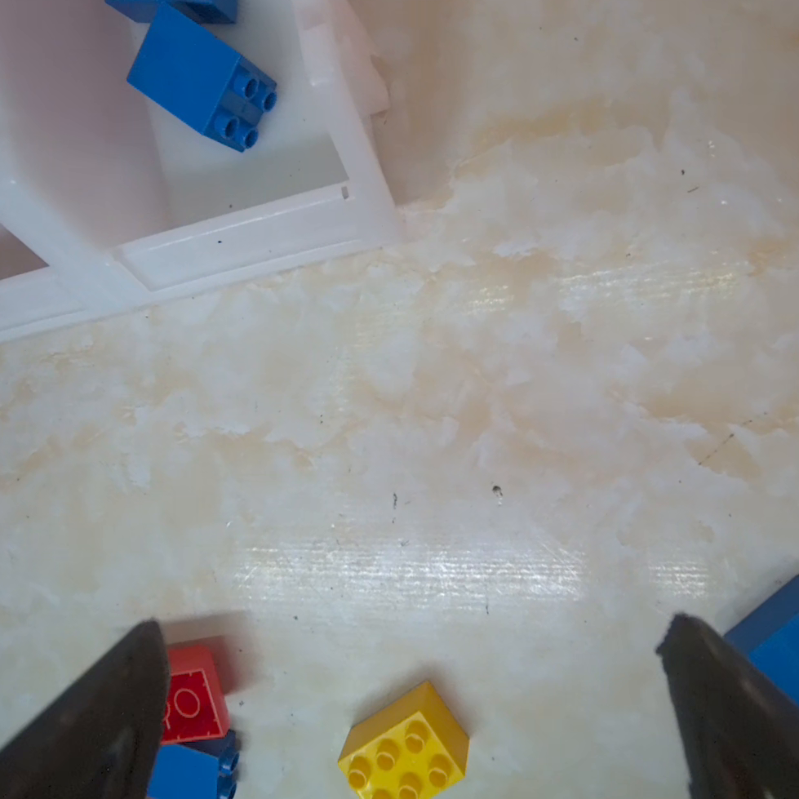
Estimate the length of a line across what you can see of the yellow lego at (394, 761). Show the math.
Real size ~ 5.1 cm
Opposite edges: (352, 788), (457, 721)
Size in the image = sqrt((457 - 352)**2 + (788 - 721)**2) = 125 px
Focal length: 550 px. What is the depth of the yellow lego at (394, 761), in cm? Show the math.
Distance from the camera = focal length * real size / size in the image = 550 * 5.1 / 125 = 22.4 cm
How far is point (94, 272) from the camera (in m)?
0.21
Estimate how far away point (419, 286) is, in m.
0.23
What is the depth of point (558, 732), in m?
0.24
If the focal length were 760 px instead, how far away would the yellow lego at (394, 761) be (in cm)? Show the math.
Distance from the camera = focal length * real size / size in the image = 760 * 5.1 / 125 = 31.0 cm
